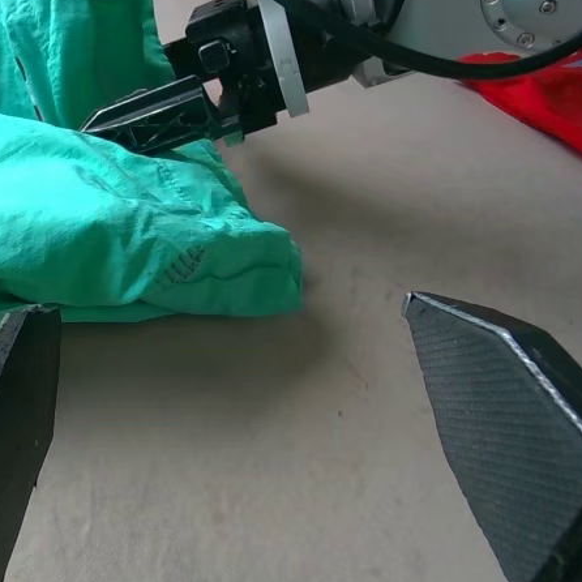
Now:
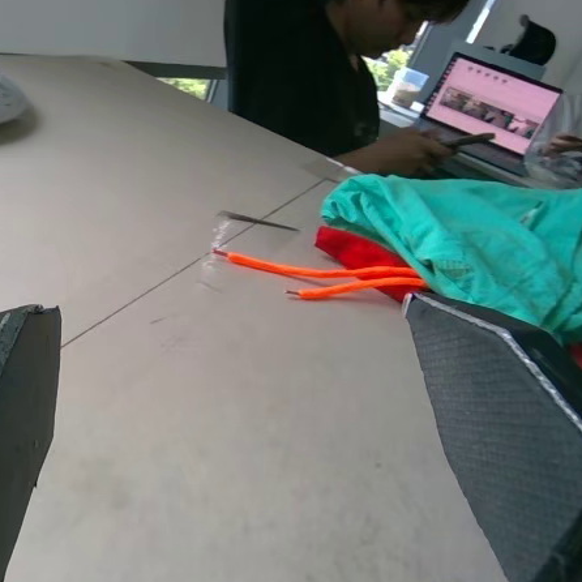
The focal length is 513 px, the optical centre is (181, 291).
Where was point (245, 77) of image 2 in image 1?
out of view
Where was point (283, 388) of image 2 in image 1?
[360, 141]
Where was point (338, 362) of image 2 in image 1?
[415, 137]
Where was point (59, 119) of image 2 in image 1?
out of view
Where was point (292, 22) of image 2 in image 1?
out of view
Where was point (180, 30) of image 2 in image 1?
out of view
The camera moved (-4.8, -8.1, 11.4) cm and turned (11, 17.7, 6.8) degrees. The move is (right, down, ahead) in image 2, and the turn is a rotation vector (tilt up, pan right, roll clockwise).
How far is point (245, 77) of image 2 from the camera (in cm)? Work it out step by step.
In image 1: out of view, so can't triangulate
Depth by eye ≈ 93.3 cm
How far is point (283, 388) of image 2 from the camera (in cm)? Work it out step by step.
In image 1: (360, 141)
Lens distortion: small
Corrected for the turn = (360, 141) rotated by (-11, -17.7, -6.8) degrees = (180, 239)
Shift in y = 239 − 388 = -149 px
Pixels from centre = 239 − 291 = -52 px
Depth = (focal length × move down − pixels from centre × move ahead) / shift = (513 × (-8.1) − (-52) × 11.4) / (-149) = (-4155.3 − (-592.8)) / (-149) = -3562.5 / (-149) = 23.9 cm
